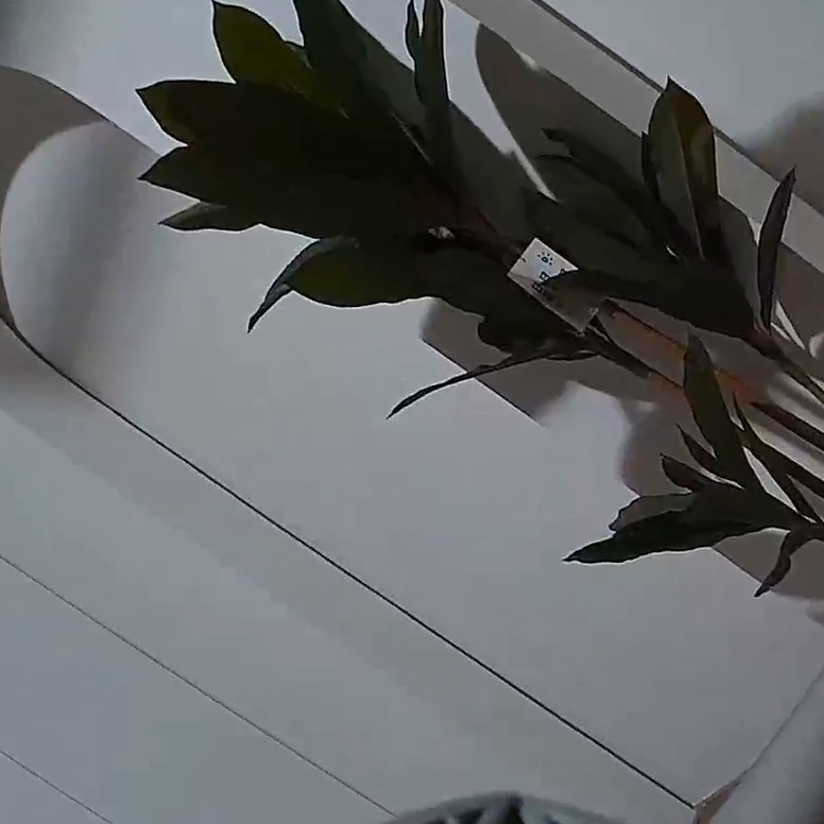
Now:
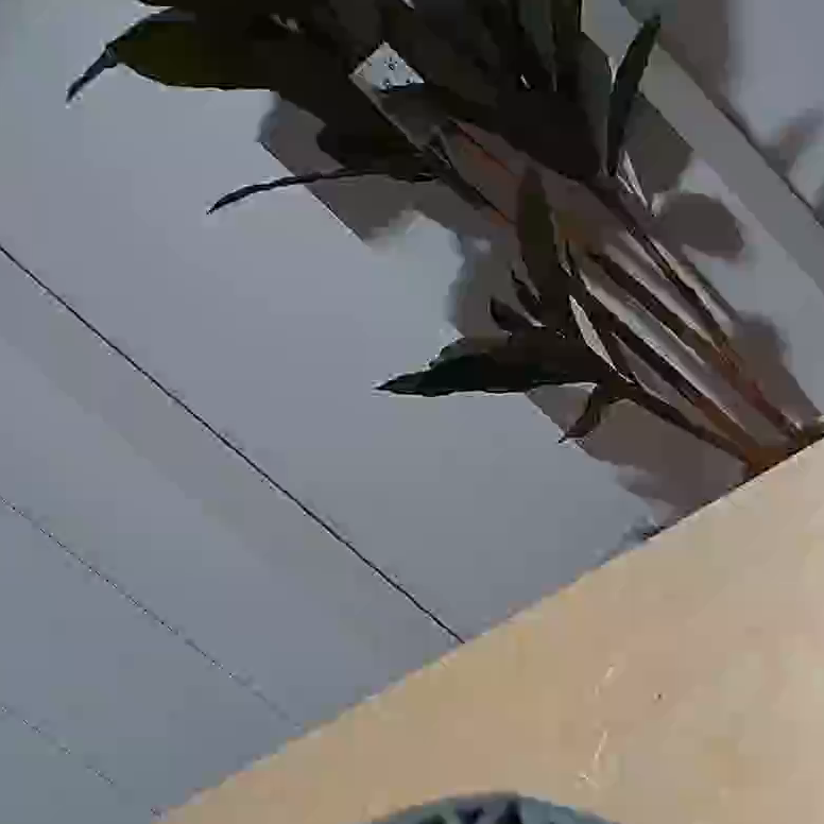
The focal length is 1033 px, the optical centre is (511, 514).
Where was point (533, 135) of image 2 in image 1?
[688, 302]
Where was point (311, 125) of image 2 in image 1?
[471, 320]
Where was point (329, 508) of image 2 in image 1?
[519, 670]
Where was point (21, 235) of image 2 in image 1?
[205, 447]
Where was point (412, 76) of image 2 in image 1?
[565, 265]
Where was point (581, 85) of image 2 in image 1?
[727, 248]
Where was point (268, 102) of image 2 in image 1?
[429, 306]
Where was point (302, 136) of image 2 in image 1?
[463, 331]
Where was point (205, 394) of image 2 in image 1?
[389, 575]
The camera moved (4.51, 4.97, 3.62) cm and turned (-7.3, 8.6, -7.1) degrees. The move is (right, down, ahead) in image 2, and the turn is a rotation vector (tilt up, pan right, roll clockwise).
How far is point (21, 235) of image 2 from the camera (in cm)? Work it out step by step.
In image 1: (205, 447)
Lens distortion: too large to triangulate
Estimated depth ≈ 207.4 cm
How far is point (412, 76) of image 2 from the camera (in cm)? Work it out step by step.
In image 1: (565, 265)
Lens distortion: too large to triangulate
Estimated depth ≈ 129.3 cm
